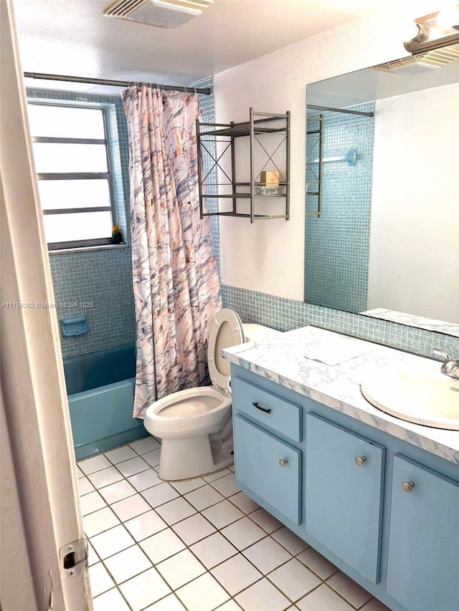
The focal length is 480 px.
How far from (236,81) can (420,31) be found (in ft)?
4.08

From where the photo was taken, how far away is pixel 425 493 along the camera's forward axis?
147 cm

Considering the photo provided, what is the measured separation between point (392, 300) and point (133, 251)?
1.47 metres

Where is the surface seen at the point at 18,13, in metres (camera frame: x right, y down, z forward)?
(-0.82, -1.13, 1.84)

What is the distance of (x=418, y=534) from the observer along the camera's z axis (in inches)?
59.6

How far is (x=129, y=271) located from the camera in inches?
150

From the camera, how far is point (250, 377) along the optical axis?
85.3 inches

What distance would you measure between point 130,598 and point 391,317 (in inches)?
63.3

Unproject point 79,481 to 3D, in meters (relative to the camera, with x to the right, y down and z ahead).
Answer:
(-0.83, 0.98, 2.65)

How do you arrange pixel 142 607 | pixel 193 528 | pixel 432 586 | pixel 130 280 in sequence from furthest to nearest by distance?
pixel 130 280, pixel 193 528, pixel 142 607, pixel 432 586

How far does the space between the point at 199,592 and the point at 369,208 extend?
180cm

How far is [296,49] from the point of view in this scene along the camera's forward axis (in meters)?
2.36

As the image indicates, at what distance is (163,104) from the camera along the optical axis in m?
2.76

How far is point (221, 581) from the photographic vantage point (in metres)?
1.96

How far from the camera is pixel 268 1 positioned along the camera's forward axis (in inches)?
71.4

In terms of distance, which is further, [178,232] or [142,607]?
[178,232]

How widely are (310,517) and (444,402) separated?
2.36ft

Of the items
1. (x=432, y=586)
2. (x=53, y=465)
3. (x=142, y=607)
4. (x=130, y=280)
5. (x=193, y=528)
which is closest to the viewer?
(x=53, y=465)

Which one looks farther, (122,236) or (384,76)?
(122,236)

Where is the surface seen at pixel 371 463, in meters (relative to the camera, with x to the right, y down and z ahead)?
(0.49, 0.54, 1.63)

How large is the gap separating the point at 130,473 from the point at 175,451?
0.33 m

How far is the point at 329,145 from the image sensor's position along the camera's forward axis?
7.56 ft
